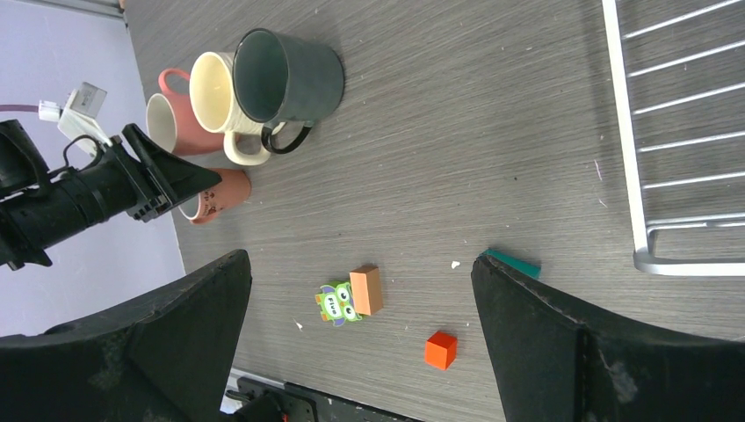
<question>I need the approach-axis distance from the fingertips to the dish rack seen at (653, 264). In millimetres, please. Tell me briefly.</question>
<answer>29 mm ahead.</answer>
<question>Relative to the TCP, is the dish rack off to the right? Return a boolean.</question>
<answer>true</answer>
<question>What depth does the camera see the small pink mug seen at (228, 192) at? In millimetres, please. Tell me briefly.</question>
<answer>About 530 mm.</answer>
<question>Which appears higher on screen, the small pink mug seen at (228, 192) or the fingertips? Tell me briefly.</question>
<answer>In the 2D image, the small pink mug seen at (228, 192) appears higher than the fingertips.</answer>
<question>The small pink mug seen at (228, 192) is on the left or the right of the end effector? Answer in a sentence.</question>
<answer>That's left.</answer>
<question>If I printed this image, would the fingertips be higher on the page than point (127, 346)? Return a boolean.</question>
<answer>True.</answer>
